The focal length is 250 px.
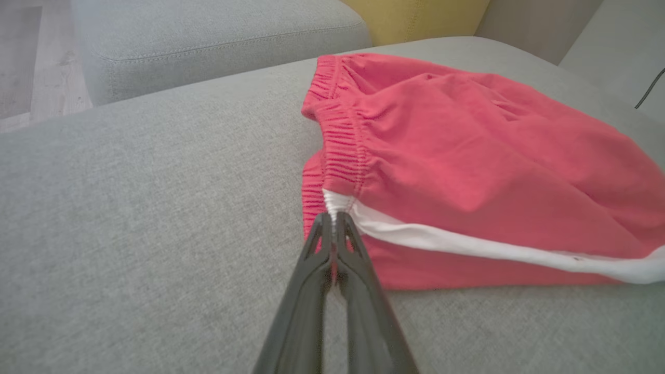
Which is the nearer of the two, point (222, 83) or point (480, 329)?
point (480, 329)

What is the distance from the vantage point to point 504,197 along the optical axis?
0.118 metres

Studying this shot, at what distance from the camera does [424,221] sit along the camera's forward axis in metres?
0.119

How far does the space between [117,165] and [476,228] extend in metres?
0.220

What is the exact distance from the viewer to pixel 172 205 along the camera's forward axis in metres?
0.147

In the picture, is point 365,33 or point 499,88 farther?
point 365,33

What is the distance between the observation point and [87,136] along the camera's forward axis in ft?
0.605

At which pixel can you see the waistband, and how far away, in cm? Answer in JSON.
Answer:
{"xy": [340, 150], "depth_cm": 11.7}

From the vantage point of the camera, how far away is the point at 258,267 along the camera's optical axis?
130 millimetres

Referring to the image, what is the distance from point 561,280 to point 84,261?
0.851 feet

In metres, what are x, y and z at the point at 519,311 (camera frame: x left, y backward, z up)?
(-0.102, -0.134, -0.061)

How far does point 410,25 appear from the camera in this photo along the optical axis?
1.854 feet

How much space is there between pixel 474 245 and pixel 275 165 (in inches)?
5.03

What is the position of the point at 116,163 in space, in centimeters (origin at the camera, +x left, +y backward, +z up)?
(14.6, -16.6, 2.3)

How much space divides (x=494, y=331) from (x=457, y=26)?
29.52 inches

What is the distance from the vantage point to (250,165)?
0.565ft

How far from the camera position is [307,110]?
150 millimetres
